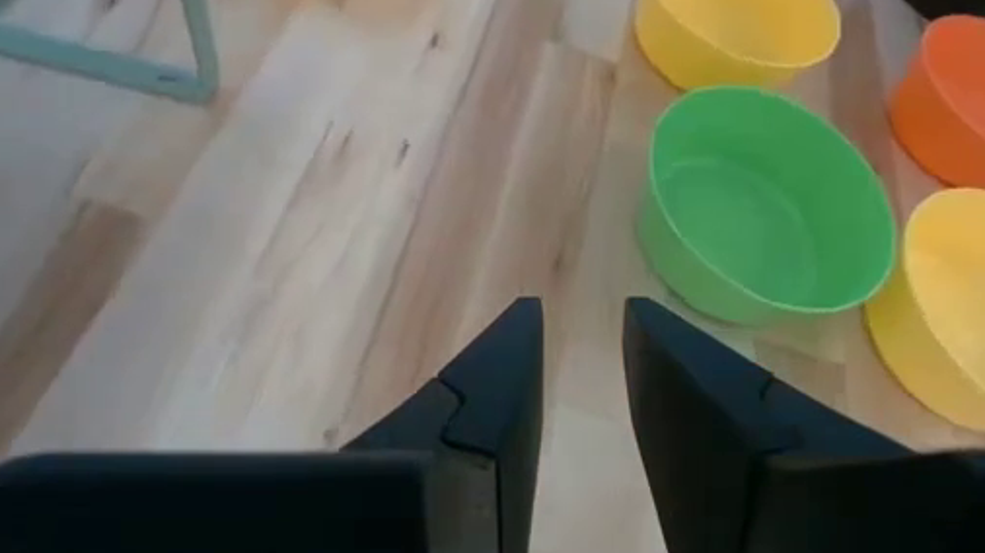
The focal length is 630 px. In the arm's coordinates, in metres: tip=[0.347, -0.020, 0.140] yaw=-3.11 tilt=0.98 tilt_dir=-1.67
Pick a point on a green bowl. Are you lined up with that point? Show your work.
Green bowl: pixel (766, 217)
Spot straight below the gripper: (483, 507)
Gap right in the picture: about 0.142 m
Gap up in the picture: about 0.145 m
Picture right, in the arm's axes = (cos(yaw), sin(yaw)) = (cos(-3.11), sin(-3.11)) = (-1.000, -0.032)
Picture up, in the arm's axes = (-sin(yaw), cos(yaw)) = (0.032, -1.000)
Move = gap right * picture right + gap up * picture up = 0.142 * (-1.000, -0.032) + 0.145 * (0.032, -1.000) = (-0.137, -0.150) m
Goal = tip + move = (0.347, -0.020) + (-0.137, -0.150) = (0.210, -0.170) m
Distance to move = sqrt((-0.137)^2 + (-0.150)^2) = 0.203 m
Lined up (within 0.02 m)? 0.203 >= 0.02, so no
